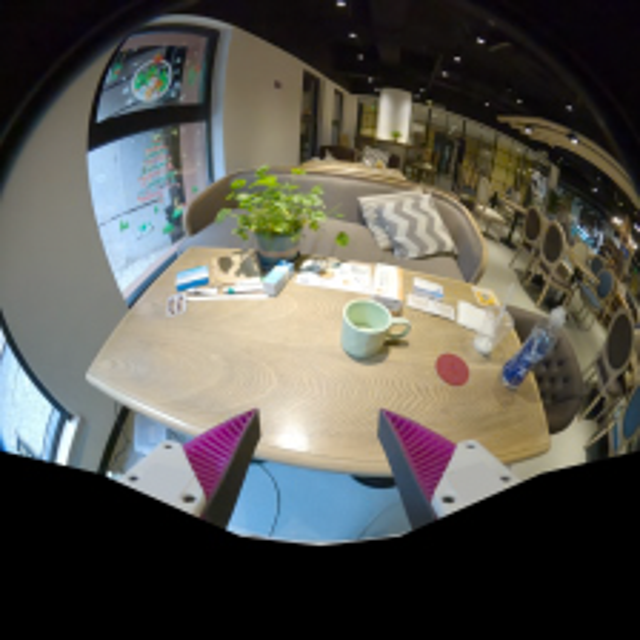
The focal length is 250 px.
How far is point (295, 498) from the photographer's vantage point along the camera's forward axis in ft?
2.890

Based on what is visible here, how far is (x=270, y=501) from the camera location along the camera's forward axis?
0.859m

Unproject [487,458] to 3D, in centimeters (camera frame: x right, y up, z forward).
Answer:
(7.1, -6.0, 7.5)

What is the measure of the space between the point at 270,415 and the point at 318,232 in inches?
48.79

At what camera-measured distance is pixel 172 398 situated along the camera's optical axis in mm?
406

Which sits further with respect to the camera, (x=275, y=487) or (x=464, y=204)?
(x=464, y=204)

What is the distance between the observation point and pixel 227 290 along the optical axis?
0.655 m

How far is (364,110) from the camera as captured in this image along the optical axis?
444.4 centimetres

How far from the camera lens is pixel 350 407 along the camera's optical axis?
43.2 centimetres

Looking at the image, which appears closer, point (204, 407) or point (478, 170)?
point (204, 407)

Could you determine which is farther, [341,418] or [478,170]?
[478,170]

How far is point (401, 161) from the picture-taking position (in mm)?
3647

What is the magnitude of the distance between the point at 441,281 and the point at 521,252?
4.041 meters

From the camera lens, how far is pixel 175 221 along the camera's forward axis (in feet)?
4.729

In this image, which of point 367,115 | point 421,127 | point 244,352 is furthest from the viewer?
point 367,115

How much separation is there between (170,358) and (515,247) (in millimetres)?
4938

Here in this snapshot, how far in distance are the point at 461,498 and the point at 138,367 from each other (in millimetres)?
605

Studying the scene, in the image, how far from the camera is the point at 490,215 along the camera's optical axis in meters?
3.015

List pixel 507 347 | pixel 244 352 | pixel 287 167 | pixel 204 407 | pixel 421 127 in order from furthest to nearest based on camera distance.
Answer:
pixel 421 127, pixel 287 167, pixel 507 347, pixel 244 352, pixel 204 407

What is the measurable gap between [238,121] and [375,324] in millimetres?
2121

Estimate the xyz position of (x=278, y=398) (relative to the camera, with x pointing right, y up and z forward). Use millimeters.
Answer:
(-79, -146, 437)

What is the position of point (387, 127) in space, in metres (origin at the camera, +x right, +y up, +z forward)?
(1.318, 3.852, 3.762)

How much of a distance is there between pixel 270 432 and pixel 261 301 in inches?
13.73
